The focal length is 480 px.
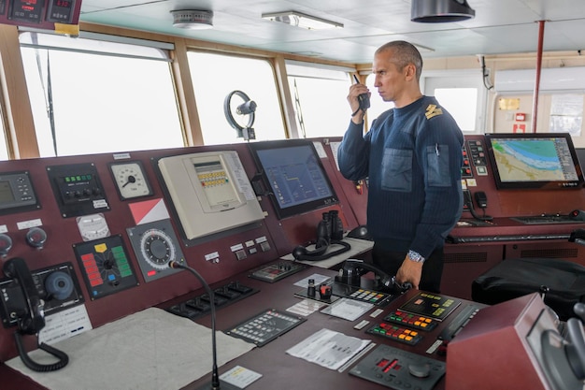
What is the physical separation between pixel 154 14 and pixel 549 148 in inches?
121

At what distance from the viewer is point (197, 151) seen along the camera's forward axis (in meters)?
2.19

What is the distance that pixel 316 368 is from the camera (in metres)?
1.24

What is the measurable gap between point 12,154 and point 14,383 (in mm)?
2646

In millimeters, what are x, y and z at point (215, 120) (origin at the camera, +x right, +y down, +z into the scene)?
(-865, -839, 5367)

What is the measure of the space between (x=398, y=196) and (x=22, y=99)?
2.76 meters

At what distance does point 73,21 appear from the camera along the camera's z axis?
1990 millimetres

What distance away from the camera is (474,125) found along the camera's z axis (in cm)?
714

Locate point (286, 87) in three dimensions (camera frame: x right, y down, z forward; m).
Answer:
(-0.08, -1.36, 6.05)

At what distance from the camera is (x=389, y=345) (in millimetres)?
1357

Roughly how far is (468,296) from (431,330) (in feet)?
7.26

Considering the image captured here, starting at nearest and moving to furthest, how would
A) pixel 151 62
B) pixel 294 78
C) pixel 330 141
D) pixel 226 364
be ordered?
pixel 226 364
pixel 330 141
pixel 151 62
pixel 294 78

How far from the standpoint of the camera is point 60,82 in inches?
158

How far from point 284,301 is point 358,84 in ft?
4.33

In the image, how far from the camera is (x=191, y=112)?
187 inches

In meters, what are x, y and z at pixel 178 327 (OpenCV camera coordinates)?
(-0.35, 0.41, 1.49)

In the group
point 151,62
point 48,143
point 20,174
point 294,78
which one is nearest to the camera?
point 20,174

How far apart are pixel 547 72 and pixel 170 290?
617 centimetres

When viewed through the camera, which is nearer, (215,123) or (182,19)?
(182,19)

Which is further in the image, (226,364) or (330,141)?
(330,141)

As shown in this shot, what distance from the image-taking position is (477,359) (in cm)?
101

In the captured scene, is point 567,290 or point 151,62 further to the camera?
point 151,62

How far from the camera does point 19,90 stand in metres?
3.38
